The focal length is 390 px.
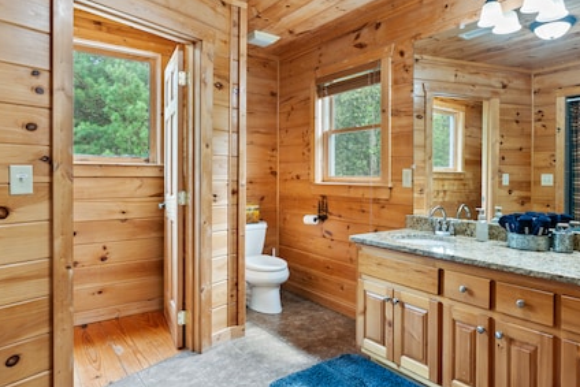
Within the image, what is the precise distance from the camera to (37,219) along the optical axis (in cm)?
195

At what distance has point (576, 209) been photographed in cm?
187

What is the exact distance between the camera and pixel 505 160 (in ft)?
7.13

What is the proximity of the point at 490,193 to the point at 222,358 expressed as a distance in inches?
77.5

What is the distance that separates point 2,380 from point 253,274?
172 cm

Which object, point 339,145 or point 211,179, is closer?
point 211,179

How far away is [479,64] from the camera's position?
89.9 inches

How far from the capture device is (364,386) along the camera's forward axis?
216cm

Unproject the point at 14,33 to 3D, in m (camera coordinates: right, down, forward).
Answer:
(-1.19, -0.70, 1.84)

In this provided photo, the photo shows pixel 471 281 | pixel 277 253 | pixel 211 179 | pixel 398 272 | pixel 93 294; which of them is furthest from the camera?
pixel 277 253

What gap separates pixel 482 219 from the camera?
2.26 meters

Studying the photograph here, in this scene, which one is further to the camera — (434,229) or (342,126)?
(342,126)

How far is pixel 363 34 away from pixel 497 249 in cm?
198

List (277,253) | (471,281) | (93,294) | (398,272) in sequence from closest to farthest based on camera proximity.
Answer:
(471,281)
(398,272)
(93,294)
(277,253)

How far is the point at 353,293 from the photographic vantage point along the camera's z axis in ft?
10.9

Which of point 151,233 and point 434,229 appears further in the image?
point 151,233

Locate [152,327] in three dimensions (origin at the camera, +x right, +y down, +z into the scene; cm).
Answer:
(-104, 103, 323)

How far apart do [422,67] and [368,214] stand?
3.90 feet

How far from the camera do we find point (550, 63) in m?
1.92

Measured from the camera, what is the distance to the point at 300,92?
3814mm

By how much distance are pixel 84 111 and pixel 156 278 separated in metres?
1.50

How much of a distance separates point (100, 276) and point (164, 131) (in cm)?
127

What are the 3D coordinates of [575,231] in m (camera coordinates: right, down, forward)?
(1.45, 0.19, 1.85)
